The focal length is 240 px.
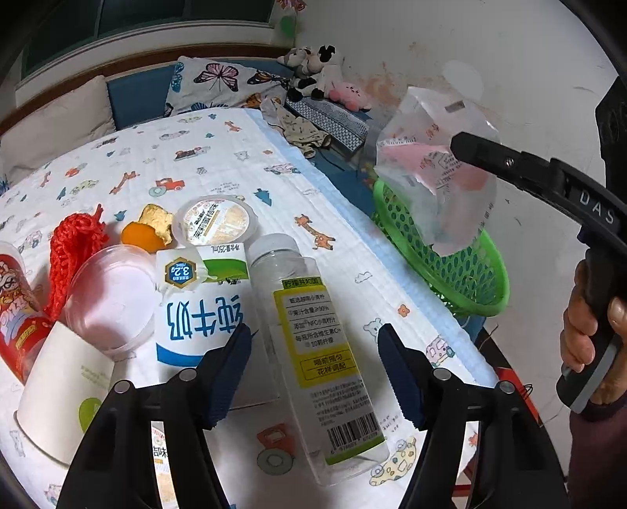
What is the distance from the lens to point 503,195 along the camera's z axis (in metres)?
0.680

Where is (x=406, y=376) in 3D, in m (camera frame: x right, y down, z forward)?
(0.035, 0.041, 0.078)

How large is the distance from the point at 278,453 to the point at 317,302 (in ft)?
0.346

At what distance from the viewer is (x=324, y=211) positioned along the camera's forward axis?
0.889ft

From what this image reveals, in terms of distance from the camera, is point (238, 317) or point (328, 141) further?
point (328, 141)

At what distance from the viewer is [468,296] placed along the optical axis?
36.9 cm

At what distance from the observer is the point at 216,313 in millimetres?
130

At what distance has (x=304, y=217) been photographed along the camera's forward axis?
256mm

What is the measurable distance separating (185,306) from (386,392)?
0.156 metres

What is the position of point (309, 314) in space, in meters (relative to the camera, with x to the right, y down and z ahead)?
(-0.002, 0.026, 0.131)

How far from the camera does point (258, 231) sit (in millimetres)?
229

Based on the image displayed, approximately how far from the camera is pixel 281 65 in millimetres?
979

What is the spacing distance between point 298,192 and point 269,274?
6.49 inches

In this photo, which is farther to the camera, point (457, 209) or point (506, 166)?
point (457, 209)

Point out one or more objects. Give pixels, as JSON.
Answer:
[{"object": "clear bottle", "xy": [314, 345]}]

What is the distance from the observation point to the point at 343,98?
95.1 cm

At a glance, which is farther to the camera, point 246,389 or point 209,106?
point 209,106

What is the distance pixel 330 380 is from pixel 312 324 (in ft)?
0.106
